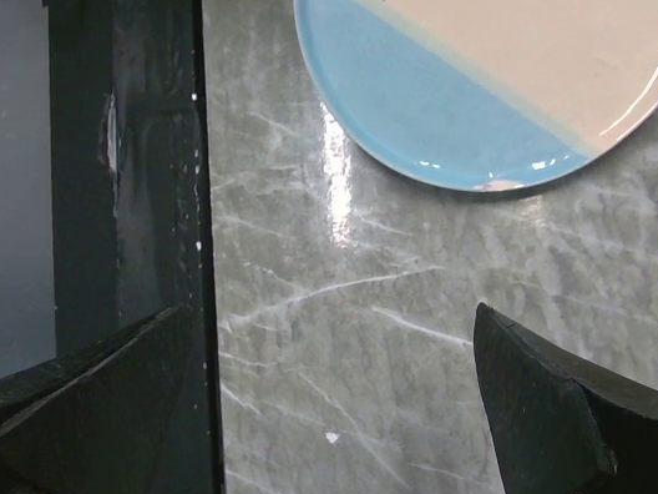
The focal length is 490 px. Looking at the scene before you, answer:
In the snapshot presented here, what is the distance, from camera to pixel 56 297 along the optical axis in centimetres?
35.5

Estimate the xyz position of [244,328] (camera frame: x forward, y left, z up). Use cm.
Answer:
(31.8, 5.4, -5.3)

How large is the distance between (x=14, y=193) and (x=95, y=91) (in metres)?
0.10

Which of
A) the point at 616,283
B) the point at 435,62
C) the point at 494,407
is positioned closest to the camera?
the point at 494,407

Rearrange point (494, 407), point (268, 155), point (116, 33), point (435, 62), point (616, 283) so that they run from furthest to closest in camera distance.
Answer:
point (116, 33) > point (268, 155) > point (435, 62) > point (616, 283) > point (494, 407)

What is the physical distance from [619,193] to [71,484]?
284mm

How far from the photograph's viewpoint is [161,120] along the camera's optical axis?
13.71 inches

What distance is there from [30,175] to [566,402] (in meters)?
0.40

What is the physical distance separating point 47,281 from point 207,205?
0.13 metres

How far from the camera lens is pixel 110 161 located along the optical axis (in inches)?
13.93

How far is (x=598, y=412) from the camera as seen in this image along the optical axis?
7.2 cm

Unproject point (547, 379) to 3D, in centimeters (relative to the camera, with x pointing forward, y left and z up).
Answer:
(9.0, -4.1, -2.5)

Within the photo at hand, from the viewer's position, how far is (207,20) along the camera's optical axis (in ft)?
1.15

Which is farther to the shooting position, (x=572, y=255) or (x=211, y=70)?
(x=211, y=70)

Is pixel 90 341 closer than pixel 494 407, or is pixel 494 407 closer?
pixel 494 407

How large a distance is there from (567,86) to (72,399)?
11.04 inches

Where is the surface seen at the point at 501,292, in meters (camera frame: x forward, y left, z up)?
(0.278, -0.099, -0.026)

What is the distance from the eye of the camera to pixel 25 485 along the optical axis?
75 millimetres

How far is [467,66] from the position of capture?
287mm

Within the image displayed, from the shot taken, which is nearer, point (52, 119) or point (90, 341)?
point (90, 341)

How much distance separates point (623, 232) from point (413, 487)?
0.615 ft

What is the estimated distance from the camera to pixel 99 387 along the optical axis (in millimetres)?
97

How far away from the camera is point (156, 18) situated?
0.36 m
